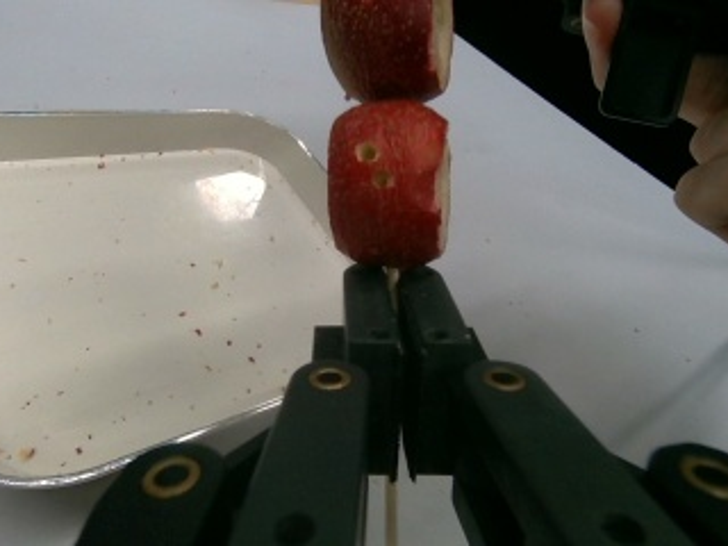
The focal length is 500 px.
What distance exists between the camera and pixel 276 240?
20.5cm

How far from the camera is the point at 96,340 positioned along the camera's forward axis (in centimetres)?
14.5

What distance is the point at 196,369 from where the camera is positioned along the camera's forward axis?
15.0cm

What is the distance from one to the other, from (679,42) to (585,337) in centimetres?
13.6

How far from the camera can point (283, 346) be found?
0.549 feet

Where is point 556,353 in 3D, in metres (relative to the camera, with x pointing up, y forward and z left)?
(-0.035, 0.219, -0.083)

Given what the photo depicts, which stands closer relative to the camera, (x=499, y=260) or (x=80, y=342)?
(x=80, y=342)

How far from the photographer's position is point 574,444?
58 millimetres

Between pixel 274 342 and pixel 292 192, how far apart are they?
90mm

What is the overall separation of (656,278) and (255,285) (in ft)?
0.786

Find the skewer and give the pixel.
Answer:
(390,513)

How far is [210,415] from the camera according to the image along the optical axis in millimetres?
142

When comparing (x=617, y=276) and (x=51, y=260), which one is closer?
(x=51, y=260)

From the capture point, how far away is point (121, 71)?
0.264 metres

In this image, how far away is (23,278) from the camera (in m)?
0.151

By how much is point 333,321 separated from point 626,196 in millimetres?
287

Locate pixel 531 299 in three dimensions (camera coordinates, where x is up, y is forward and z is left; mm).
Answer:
(-13, 242, -80)

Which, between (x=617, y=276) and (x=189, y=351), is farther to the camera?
(x=617, y=276)
